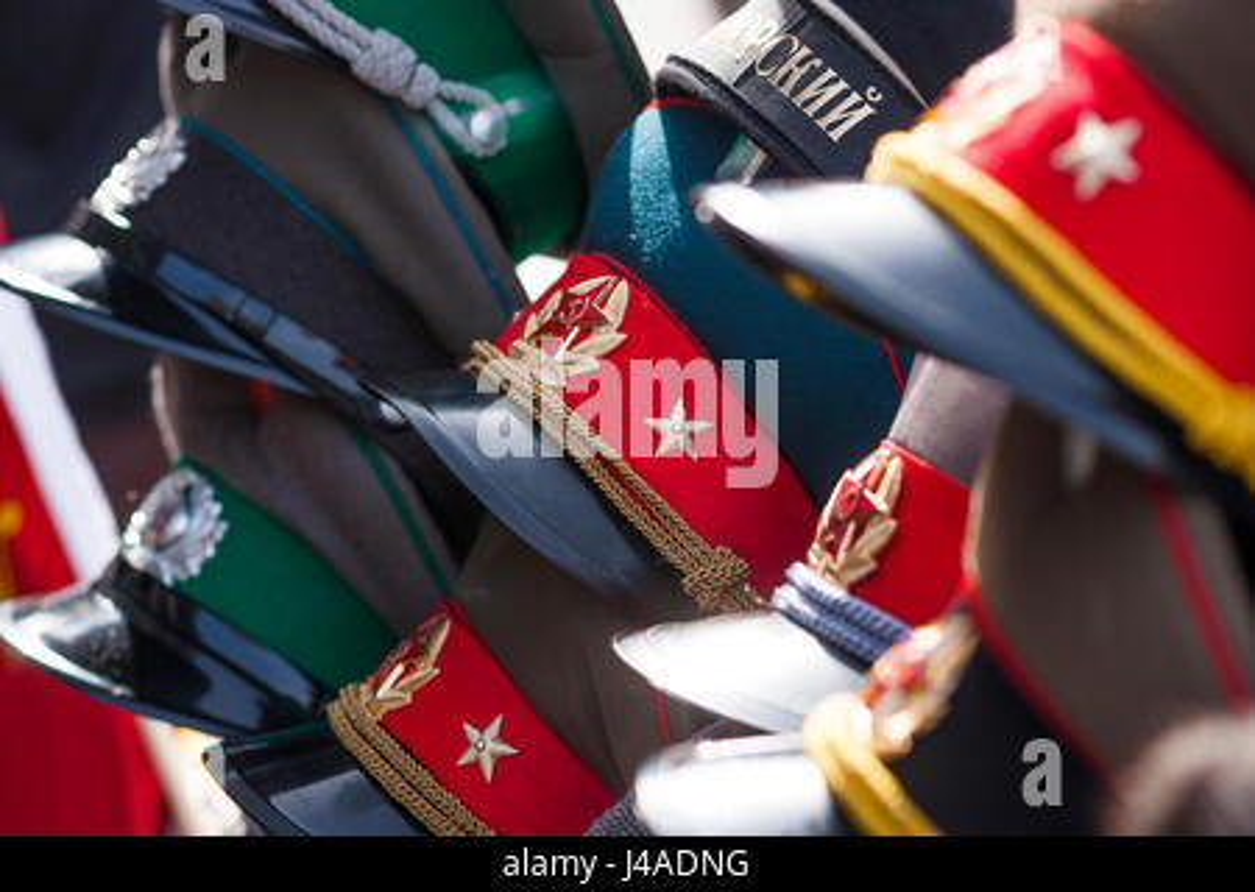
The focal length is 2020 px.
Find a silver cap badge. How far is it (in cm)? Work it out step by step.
Location: (174, 528)
Edges: (149, 572), (204, 480)
Apparent span = √((204 − 149)² + (572 − 480)²) = 107 px
Real span ≈ 4.6 cm
Depth = focal length × real span ÷ apparent span = 2020 × 4.6 ÷ 107 = 86.8 cm
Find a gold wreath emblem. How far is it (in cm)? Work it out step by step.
Location: (916, 681)
Edges: (874, 745), (963, 614)
Apparent span = √((963 − 874)² + (745 − 614)²) = 158 px
Real span ≈ 4.7 cm
Depth = focal length × real span ÷ apparent span = 2020 × 4.7 ÷ 158 = 60.1 cm
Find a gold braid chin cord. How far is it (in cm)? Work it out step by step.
Location: (626, 489)
Edges: (475, 344), (759, 609)
Apparent span = √((759 − 475)² + (609 − 344)²) = 388 px
Real span ≈ 14.2 cm
Depth = focal length × real span ÷ apparent span = 2020 × 14.2 ÷ 388 = 73.9 cm
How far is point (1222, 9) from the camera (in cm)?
54.9
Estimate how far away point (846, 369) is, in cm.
71.8
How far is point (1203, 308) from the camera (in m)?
0.536
